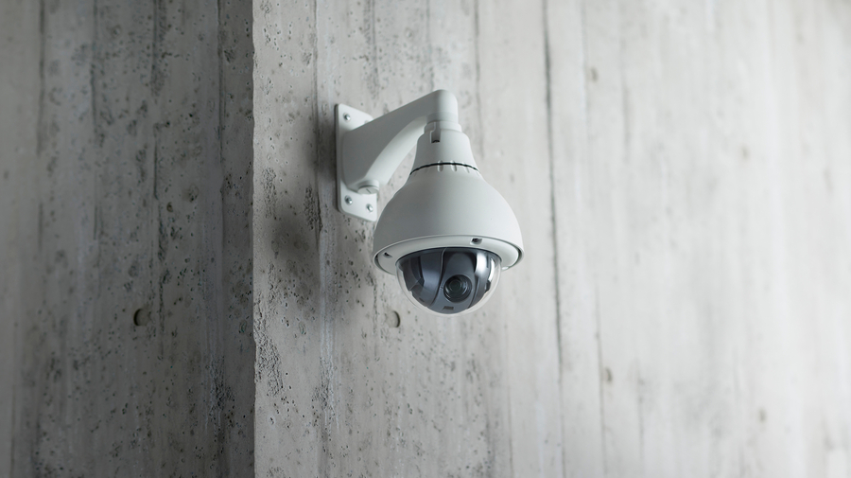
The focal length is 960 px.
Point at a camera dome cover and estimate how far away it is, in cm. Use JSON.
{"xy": [446, 207], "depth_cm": 112.5}
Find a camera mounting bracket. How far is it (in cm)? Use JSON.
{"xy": [380, 147], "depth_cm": 128.0}
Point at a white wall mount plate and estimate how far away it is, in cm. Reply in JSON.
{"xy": [342, 191], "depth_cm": 131.5}
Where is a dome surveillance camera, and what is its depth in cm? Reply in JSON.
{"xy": [430, 205], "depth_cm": 113.0}
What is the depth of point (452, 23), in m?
1.54
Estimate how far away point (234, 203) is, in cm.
124.3
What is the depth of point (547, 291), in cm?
161.1
